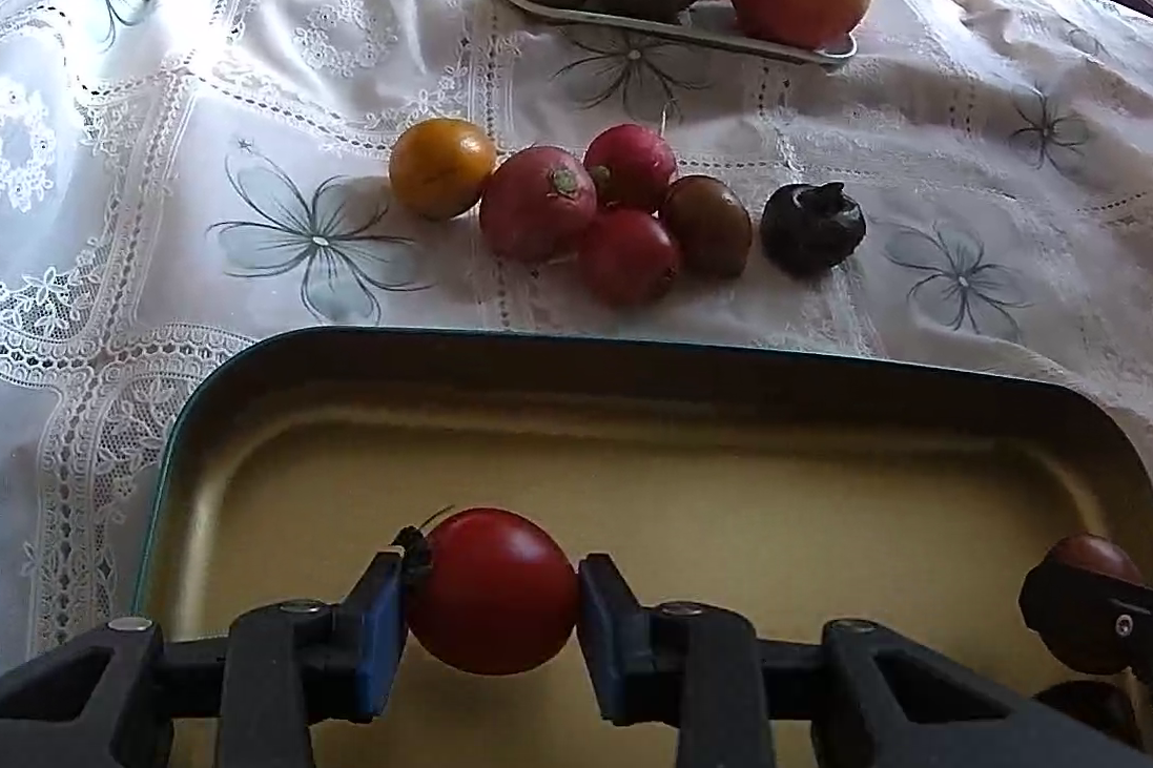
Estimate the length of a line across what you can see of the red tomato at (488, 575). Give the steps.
Actual span ≈ 3.3 cm
Endpoints: (479, 507), (502, 676)
Span in the image = √((502 − 479)² + (676 − 507)²) = 171 px
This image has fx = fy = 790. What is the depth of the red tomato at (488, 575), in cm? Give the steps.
Distance from the camera = focal length × actual span ÷ span in the image = 790 × 3.3 ÷ 171 = 15.2 cm
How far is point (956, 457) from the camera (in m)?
0.242
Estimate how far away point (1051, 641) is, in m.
0.155
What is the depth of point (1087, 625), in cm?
14.0
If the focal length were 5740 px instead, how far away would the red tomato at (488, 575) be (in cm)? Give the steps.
Distance from the camera = focal length × actual span ÷ span in the image = 5740 × 3.3 ÷ 171 = 110.8 cm
